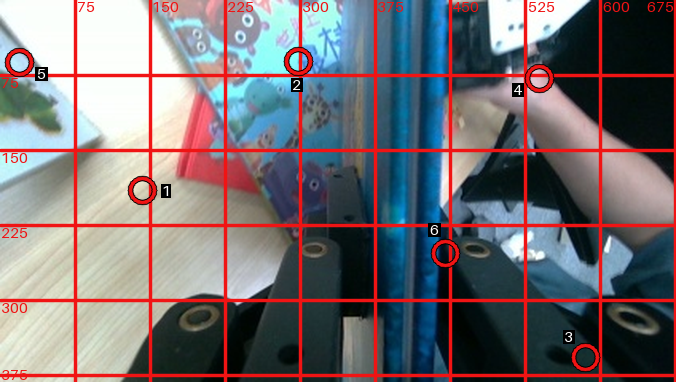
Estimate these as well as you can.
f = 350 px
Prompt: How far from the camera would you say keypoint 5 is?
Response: 21.8 cm.

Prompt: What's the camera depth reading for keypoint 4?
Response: 33.5 cm.

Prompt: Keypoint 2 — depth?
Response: 31.1 cm.

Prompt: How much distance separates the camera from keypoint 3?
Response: 4.9 cm.

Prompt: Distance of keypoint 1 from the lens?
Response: 27.2 cm.

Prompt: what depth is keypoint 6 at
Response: 7.7 cm.

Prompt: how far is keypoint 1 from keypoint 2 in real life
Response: 17.1 cm.

